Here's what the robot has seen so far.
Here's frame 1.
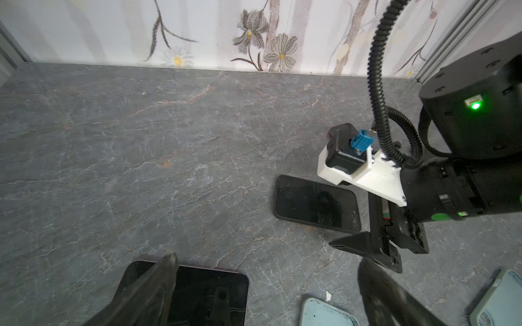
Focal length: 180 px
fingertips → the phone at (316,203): 23 centimeters
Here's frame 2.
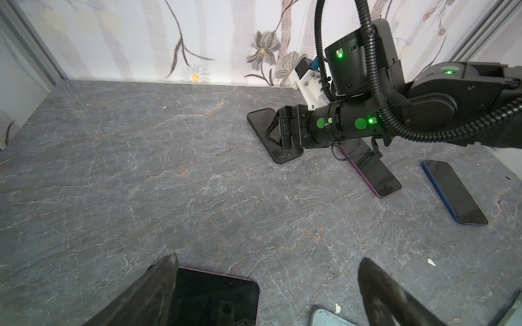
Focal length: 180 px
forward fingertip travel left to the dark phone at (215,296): 7 centimeters
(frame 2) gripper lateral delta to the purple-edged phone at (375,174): right 24 centimeters
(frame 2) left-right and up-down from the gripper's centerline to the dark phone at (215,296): left 6 centimeters, down 16 centimeters
